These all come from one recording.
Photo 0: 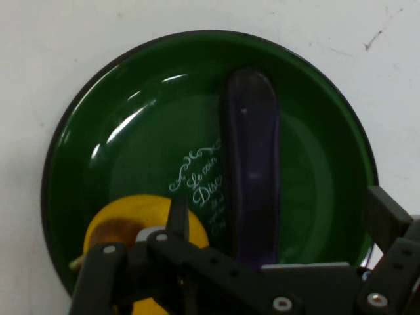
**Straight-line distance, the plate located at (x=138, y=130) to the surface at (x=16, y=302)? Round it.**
14 centimeters

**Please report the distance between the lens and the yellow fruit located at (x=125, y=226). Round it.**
21 centimeters

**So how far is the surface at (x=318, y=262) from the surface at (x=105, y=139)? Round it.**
17 centimeters

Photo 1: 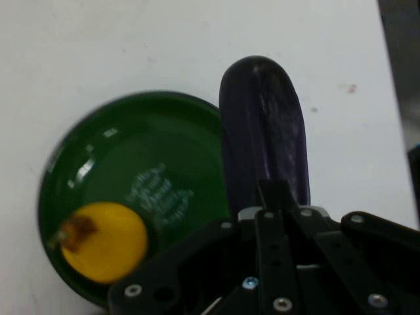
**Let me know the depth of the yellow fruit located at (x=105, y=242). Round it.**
34 centimeters

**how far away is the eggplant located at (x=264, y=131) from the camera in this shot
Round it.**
21 centimeters

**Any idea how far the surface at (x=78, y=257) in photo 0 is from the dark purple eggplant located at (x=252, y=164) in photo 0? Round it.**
13 centimeters

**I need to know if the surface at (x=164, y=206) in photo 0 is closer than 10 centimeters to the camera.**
no

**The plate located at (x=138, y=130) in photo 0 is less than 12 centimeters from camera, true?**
no

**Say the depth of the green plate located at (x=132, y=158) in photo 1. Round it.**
43 centimeters

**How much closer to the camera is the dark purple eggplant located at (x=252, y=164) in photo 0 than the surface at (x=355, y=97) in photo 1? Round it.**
17 centimeters

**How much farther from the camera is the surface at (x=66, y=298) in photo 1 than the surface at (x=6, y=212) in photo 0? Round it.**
11 centimeters

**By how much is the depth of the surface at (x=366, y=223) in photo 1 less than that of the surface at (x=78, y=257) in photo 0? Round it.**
12 centimeters

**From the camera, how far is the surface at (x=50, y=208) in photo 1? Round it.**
41 centimeters

